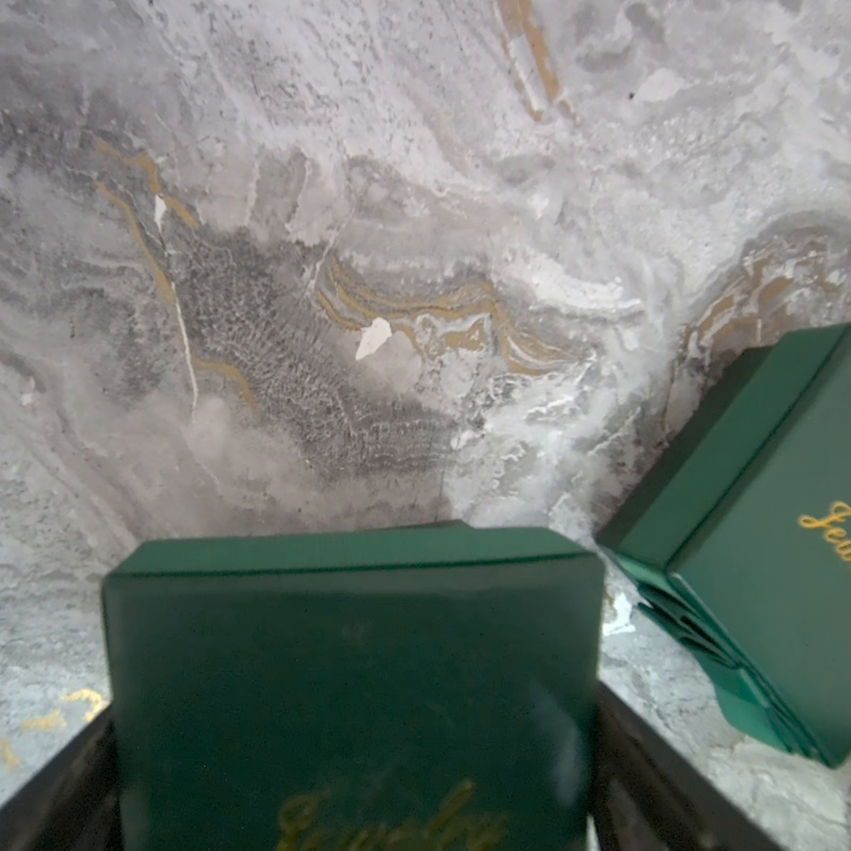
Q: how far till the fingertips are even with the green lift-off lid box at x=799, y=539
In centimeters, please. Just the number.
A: 3.7
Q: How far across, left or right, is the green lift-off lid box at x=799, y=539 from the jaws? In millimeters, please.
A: 114 to the right
